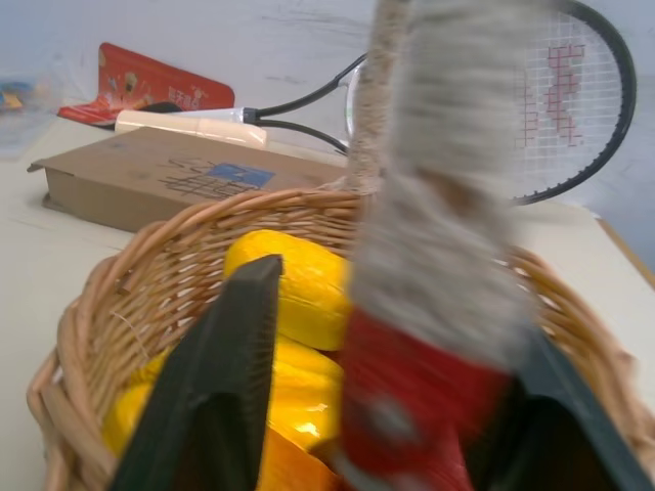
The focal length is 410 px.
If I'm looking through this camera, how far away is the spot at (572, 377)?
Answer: 6.3 cm
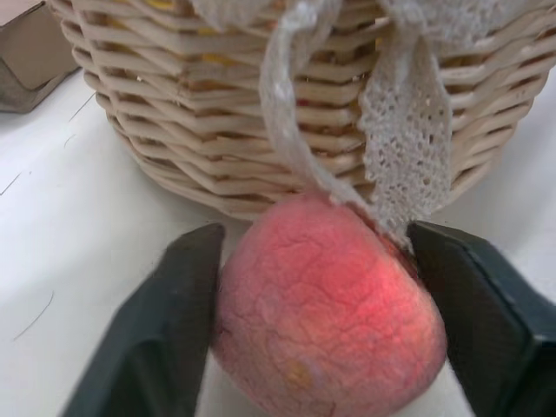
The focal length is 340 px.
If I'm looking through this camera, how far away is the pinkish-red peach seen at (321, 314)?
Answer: 6.8 cm
